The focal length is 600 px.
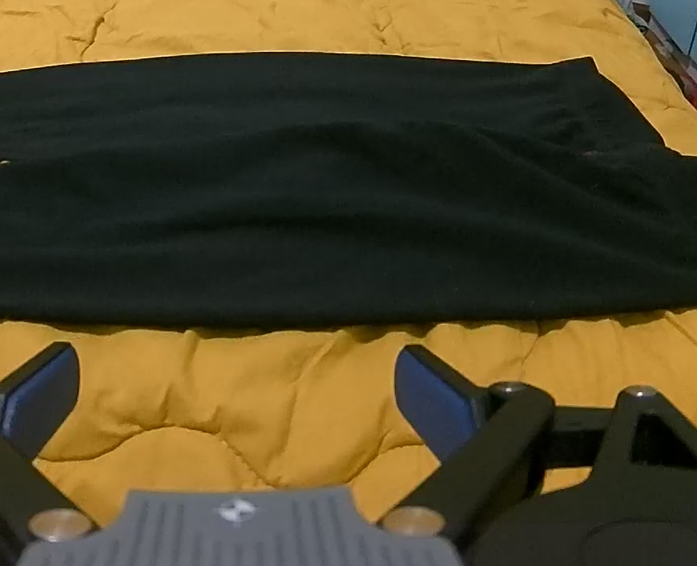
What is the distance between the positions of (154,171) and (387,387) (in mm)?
221

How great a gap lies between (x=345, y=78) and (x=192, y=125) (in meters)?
0.154

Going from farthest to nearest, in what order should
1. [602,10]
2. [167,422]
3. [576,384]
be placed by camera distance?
1. [602,10]
2. [576,384]
3. [167,422]

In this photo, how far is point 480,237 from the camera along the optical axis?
35.5cm

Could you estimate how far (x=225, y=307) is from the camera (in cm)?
30.5

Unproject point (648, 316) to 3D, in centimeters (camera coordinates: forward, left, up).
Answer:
(33.1, -18.3, -2.5)

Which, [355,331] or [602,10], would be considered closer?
[355,331]

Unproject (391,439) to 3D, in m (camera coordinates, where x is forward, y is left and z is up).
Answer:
(0.271, -0.021, -0.072)

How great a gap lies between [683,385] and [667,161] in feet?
0.624

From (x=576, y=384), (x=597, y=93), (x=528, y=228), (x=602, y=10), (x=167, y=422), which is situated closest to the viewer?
(x=167, y=422)

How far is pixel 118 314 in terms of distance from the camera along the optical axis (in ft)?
0.965

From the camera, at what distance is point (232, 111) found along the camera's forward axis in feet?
1.600

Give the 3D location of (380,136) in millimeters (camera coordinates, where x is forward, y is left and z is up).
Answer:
(396, -23, 98)

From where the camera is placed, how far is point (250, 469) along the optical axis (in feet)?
0.847

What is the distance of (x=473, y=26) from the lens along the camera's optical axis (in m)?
0.636

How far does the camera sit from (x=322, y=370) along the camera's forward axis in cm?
29.3

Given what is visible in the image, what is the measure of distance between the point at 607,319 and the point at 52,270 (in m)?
0.321

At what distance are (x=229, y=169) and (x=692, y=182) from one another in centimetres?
34.1

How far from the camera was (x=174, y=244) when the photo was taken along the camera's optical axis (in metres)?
0.341

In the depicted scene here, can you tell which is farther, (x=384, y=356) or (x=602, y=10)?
(x=602, y=10)

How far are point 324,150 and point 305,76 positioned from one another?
169mm

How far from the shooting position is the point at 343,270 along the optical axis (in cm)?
33.5

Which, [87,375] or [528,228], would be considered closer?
[87,375]
